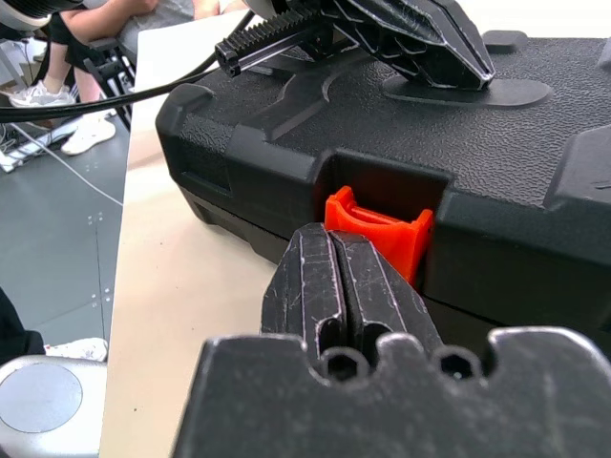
Q1. What distance is there between the orange latch at (377,230) and the surface at (410,316) in inches?
A1. Approx. 1.3 inches.

Q2. What distance is there between the surface at (153,47) and the surface at (466,301) in inches?
A2. Approx. 20.4 inches.

Q3. What distance is there between the surface at (251,437) and the surface at (341,293) in inches?
A3. Approx. 1.3 inches.

Q4. What distance is there between the surface at (445,170) and the surface at (433,67) in inches?
A4. Approx. 2.3 inches.

Q5. How far is the surface at (433,67) beyond the orange latch at (377,230) as seen from the camera in inches?
A5. Approx. 1.7 inches.

